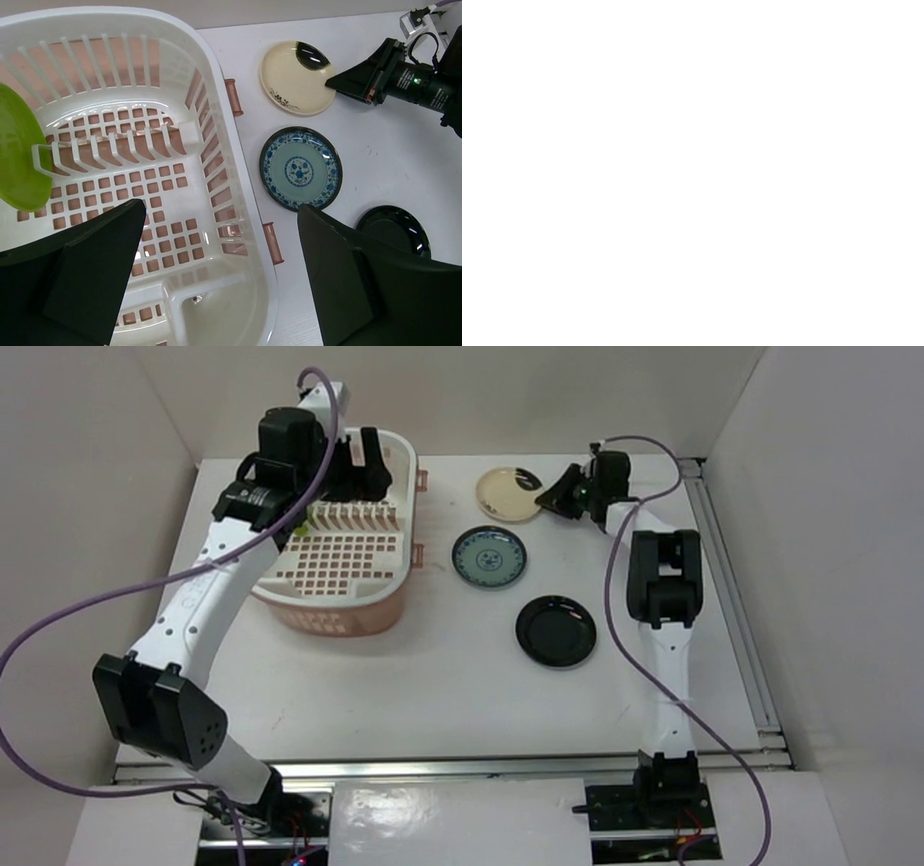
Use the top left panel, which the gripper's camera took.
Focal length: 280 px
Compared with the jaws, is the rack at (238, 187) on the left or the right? Right
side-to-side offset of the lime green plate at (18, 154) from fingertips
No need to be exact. 246 mm to the left
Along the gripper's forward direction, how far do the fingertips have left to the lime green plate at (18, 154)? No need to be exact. 145 mm
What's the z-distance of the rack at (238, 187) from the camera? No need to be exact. 297 mm
